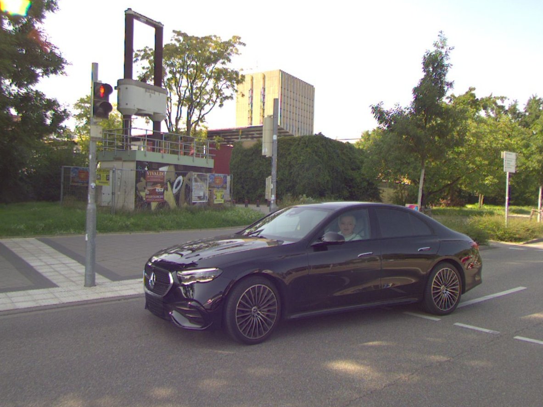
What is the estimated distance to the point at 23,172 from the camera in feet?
74.0

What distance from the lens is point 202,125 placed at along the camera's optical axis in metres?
50.8

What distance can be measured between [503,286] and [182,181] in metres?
14.1

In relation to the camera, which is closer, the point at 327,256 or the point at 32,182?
the point at 327,256

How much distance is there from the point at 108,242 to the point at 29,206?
1058cm

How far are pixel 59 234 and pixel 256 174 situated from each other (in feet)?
95.1

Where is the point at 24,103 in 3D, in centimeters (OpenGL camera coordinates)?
(-824, 320, -1441)

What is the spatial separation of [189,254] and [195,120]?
4113cm

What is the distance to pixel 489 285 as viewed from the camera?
8462 mm

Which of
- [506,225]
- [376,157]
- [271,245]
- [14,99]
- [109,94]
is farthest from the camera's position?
[376,157]

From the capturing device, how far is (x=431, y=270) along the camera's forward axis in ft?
19.9

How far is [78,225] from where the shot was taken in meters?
13.2

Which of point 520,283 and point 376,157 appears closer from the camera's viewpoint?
point 520,283

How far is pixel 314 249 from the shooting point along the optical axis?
5230 millimetres

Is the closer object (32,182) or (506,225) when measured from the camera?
(506,225)

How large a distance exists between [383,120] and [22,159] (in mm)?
16320

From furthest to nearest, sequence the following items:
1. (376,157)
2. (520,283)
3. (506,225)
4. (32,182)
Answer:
(376,157)
(32,182)
(506,225)
(520,283)

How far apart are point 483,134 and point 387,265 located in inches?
1148

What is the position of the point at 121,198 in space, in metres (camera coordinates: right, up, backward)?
(-6.18, 0.18, -18.24)

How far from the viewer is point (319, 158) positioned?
125 ft

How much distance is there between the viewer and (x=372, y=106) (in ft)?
44.4

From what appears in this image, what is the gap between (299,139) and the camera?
39.3 metres

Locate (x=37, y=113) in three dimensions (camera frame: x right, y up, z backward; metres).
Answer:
(-7.90, 2.95, -14.65)
